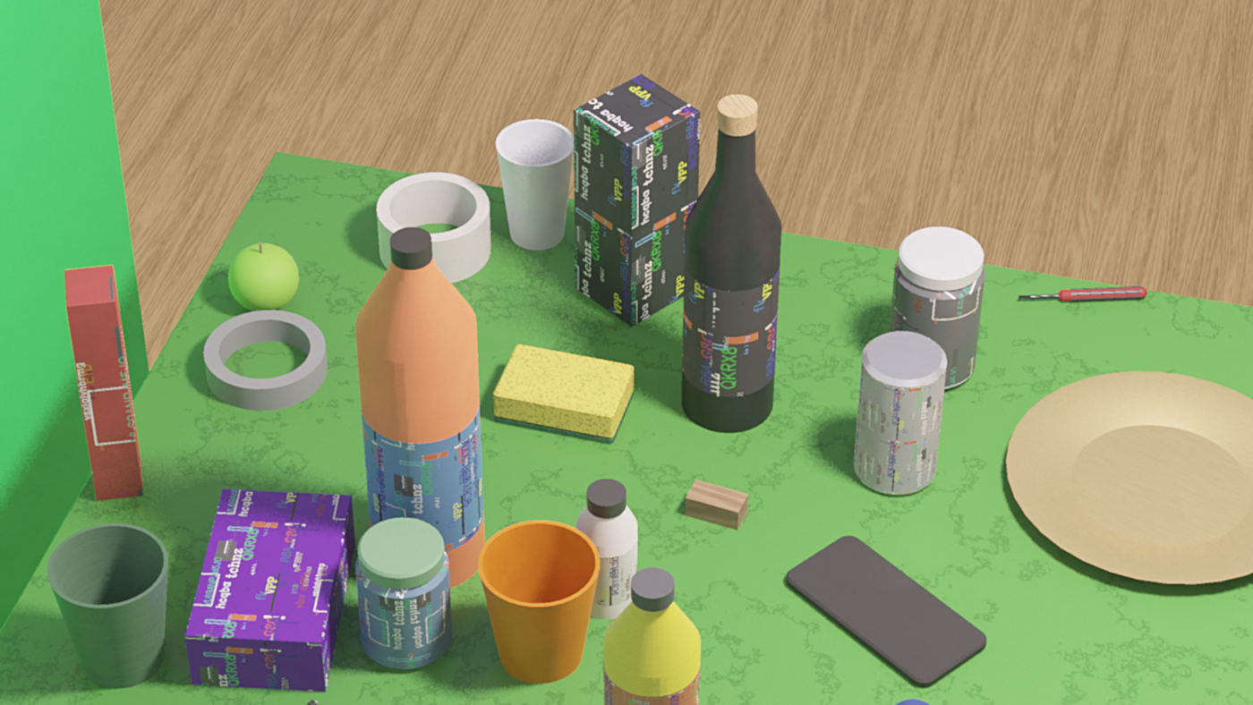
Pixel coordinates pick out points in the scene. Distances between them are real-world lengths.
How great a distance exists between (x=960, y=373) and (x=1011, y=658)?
306 millimetres

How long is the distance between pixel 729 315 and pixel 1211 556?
41.8cm

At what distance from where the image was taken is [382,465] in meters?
2.178

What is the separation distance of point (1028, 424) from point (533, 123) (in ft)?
1.677

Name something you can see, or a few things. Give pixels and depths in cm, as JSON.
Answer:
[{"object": "plate", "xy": [1141, 475], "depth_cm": 234.8}, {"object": "box", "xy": [271, 590], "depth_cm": 217.6}]

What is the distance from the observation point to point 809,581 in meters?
2.251

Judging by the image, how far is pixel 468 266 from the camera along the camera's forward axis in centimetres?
253.4

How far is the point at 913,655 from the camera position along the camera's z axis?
2.192m

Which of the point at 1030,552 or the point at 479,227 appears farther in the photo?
the point at 479,227

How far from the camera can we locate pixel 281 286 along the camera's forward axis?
8.116ft

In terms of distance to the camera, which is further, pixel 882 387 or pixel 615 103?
pixel 615 103

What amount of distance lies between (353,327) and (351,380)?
69mm

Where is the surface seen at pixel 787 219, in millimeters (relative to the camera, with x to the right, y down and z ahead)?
(227, -188, 4139)

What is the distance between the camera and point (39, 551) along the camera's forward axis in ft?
8.899

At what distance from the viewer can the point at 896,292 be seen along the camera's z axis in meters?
2.388

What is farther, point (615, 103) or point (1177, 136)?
point (1177, 136)

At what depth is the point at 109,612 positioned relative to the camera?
2105mm

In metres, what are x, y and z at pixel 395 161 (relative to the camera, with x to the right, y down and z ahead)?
(-0.335, -0.276, 4.239)
